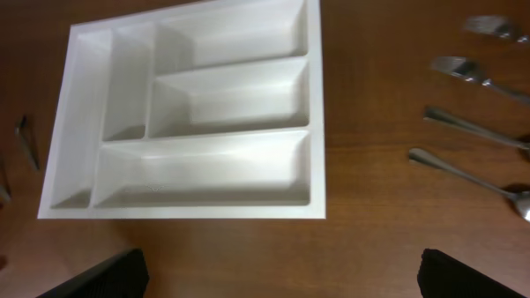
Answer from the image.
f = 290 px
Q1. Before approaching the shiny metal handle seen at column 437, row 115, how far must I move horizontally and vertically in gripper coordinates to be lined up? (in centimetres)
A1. In the tool frame, pointing the fingers straight at the shiny metal handle seen at column 437, row 115 calls for a shift of 21.1cm to the right and 3.6cm down.

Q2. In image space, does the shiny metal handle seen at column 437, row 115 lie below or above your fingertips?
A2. The shiny metal handle seen at column 437, row 115 appears above the fingertips in the frame.

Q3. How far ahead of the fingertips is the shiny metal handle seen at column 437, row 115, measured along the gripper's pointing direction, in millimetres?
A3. Along where the gripper points, the separation between its tips and the shiny metal handle seen at column 437, row 115 is 302mm.

